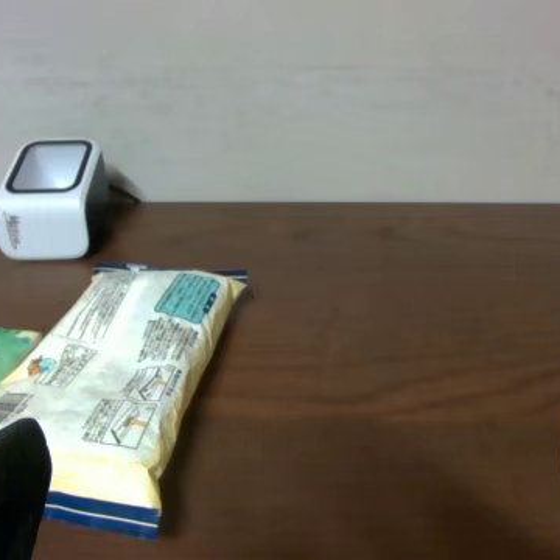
(1) Drag the white barcode scanner horizontally toward the nearest side edge of the frame. Which of its sides is at the back, right or left?
Solution: right
(2) From the camera's view, which way would the white barcode scanner have to be slid to move it away from the gripper, left or right?
Solution: left
